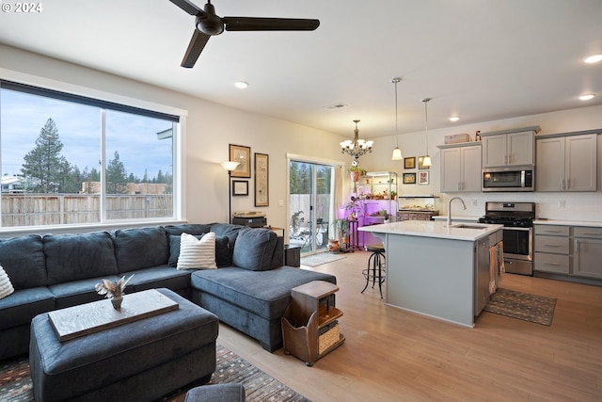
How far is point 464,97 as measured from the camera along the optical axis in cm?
434

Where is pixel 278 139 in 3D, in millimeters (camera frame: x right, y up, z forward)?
(-428, 1184, 5621)

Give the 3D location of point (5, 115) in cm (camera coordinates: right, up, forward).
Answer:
(-305, 88, 299)

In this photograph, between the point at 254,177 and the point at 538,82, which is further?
the point at 254,177

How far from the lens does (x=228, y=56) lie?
3.07 m

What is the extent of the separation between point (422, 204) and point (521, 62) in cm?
382

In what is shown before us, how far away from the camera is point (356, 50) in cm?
296

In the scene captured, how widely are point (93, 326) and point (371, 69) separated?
11.5 ft

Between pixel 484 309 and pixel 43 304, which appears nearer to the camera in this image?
pixel 43 304

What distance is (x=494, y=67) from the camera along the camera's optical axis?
3328 millimetres

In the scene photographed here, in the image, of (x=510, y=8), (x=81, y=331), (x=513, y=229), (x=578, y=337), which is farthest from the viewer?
(x=513, y=229)

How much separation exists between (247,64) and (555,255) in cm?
543

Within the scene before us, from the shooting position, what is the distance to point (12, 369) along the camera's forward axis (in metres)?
2.19

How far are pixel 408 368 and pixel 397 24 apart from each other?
9.32 ft

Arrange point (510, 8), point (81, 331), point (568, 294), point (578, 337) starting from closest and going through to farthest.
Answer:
point (81, 331)
point (510, 8)
point (578, 337)
point (568, 294)

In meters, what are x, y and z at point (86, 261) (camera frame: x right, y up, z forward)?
(-2.21, -0.62, 2.98)

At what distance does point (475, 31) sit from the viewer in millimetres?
2607

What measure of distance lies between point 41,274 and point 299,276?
2.42m

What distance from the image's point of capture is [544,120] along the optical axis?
5176 mm

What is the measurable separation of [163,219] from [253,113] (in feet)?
7.84

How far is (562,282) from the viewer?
178 inches

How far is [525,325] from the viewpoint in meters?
3.01
